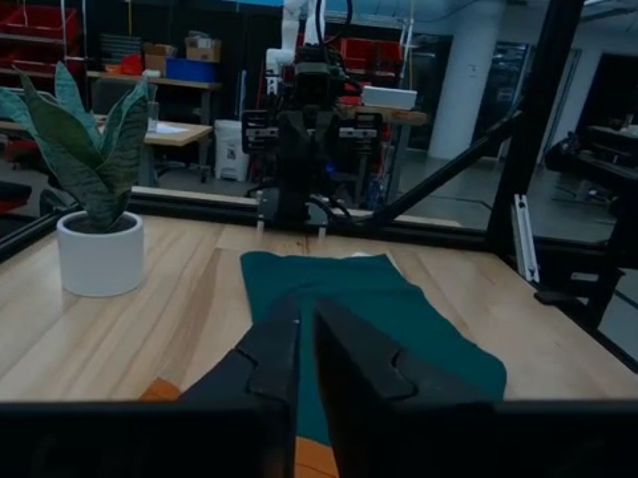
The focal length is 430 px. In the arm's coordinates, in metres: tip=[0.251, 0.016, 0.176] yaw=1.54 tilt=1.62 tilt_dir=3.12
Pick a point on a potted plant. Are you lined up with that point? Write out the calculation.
Potted plant: at (92, 158)
Where the gripper would land if lowered straight down: below the picture
Error right in the picture ≈ -0.184 m
Error up in the picture ≈ 0.333 m
Picture right, in the arm's axes = (cos(yaw), sin(yaw)) = (cos(1.54), sin(1.54)) = (0.031, 1.000)
Picture up, in the arm's axes = (-sin(yaw), cos(yaw)) = (-1.000, 0.031)
Move = error right * picture right + error up * picture up = -0.184 * (0.031, 1.000) + 0.333 * (-1.000, 0.031) = (-0.339, -0.174) m
Target = tip + move = (0.251, 0.016) + (-0.339, -0.174) = (-0.088, -0.158) m
Length of the move = sqrt((-0.339)^2 + (-0.174)^2) = 0.381 m
Lined up (within 0.02 m)? 0.381 >= 0.02, so no
